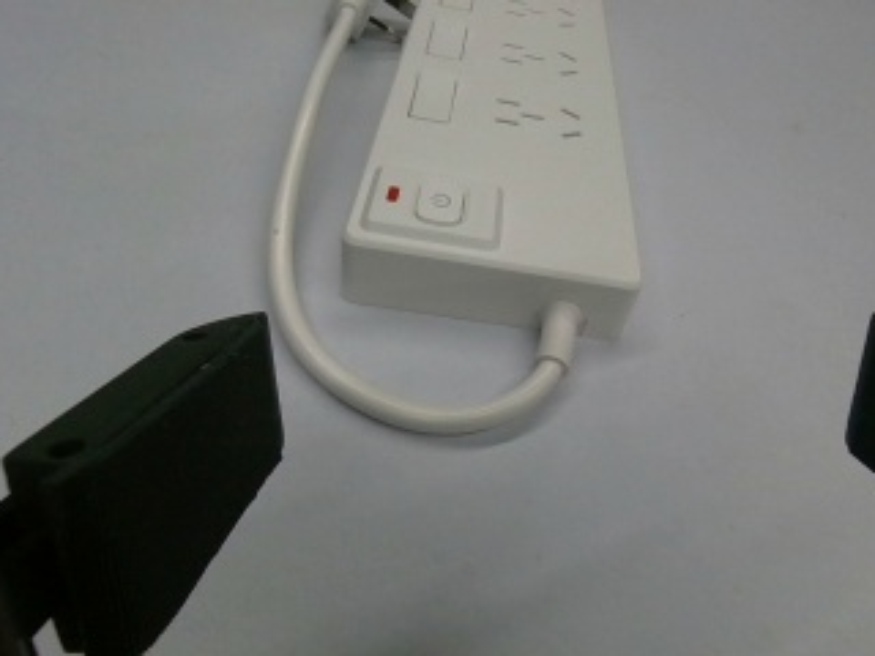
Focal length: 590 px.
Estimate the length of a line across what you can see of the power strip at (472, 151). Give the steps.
True size ≈ 8.3 cm
Edges: (375, 138), (624, 172)
Size in the image = √((624 - 375)² + (172 - 138)²) = 251 px
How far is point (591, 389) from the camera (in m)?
0.173
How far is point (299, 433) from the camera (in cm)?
14.6
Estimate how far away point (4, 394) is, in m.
0.137
